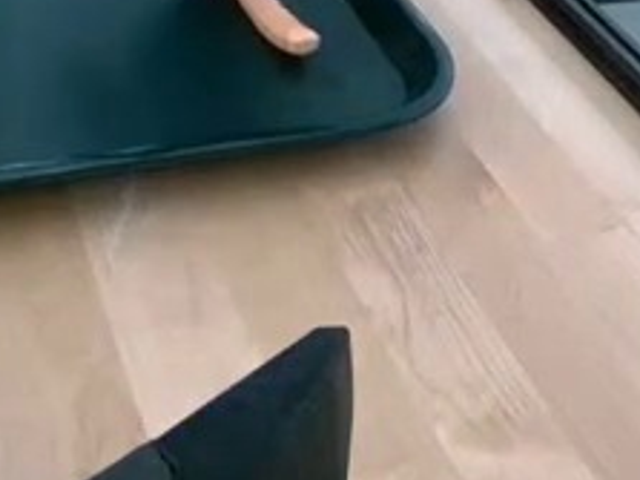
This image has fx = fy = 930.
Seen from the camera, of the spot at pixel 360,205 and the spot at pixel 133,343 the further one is the spot at pixel 360,205.
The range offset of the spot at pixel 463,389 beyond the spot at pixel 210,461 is 0.26 m.
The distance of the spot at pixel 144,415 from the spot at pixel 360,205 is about 0.13 m.
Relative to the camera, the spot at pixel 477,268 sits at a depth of 0.38 m.
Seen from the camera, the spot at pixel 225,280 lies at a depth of 0.36 m.
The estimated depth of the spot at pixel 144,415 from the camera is 0.31 m.
